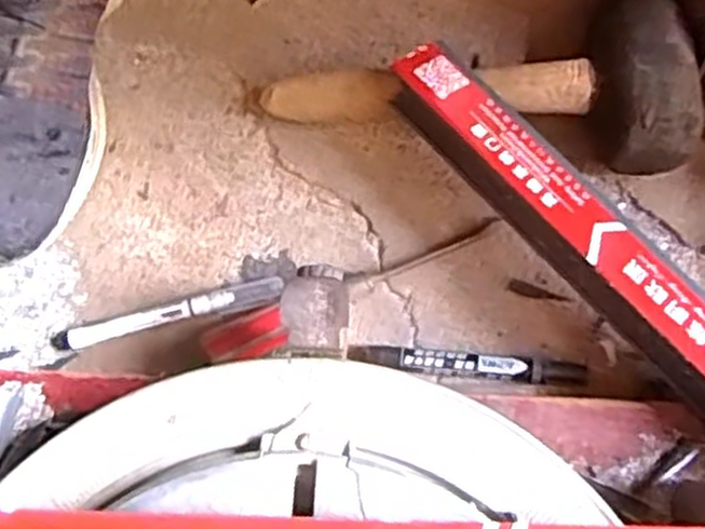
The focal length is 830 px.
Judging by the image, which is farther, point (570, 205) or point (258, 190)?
point (258, 190)

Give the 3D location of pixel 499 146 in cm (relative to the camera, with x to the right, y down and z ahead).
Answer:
(8.4, -6.8, 47.6)

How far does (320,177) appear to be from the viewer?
533 mm

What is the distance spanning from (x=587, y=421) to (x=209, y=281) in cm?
23.7

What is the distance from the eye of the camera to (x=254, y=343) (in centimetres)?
47.7

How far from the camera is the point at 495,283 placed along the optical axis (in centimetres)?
50.7

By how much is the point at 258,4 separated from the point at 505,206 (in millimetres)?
228

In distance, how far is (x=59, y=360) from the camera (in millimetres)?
500

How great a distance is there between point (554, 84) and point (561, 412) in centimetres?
19.7

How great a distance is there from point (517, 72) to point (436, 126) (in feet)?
0.20

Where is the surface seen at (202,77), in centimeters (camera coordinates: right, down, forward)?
(-10.0, -12.5, 55.6)

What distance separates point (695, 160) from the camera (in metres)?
0.53

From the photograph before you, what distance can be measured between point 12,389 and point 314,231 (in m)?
0.19

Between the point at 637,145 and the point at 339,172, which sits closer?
the point at 637,145

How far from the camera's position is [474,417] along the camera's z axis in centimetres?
41.5

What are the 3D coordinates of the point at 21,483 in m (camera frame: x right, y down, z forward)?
(-0.153, 0.101, 0.387)

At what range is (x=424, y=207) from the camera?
0.53 m

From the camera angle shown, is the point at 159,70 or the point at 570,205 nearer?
the point at 570,205

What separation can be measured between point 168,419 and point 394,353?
0.14 m

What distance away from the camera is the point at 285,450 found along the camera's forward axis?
0.38 meters

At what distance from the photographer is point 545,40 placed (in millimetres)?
554
